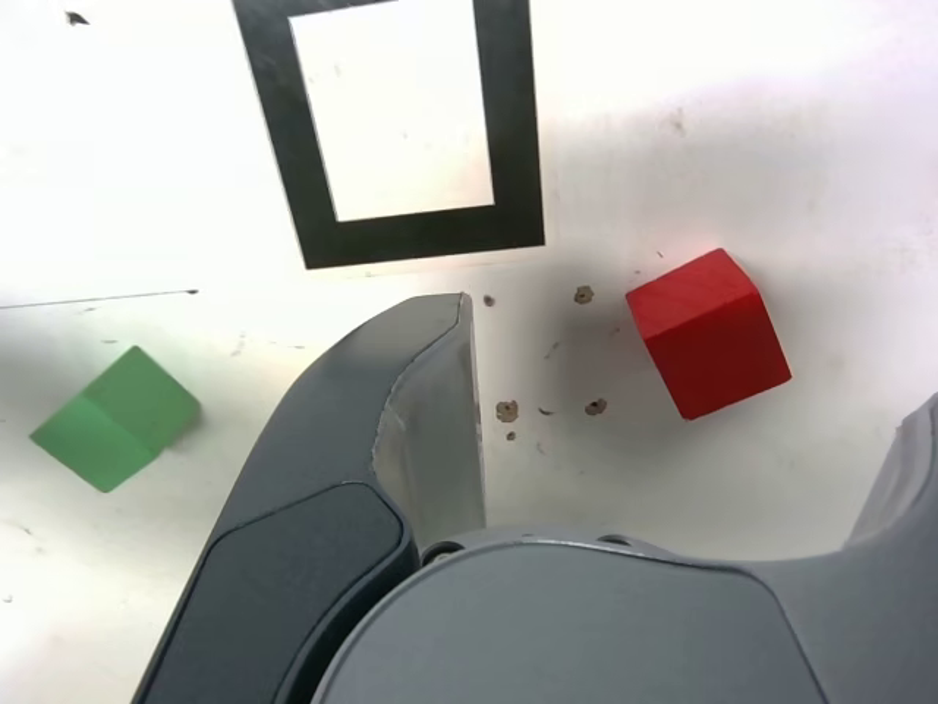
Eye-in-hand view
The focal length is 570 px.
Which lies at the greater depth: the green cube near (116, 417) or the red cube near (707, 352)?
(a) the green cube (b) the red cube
(a)
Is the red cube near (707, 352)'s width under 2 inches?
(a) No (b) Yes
(b)
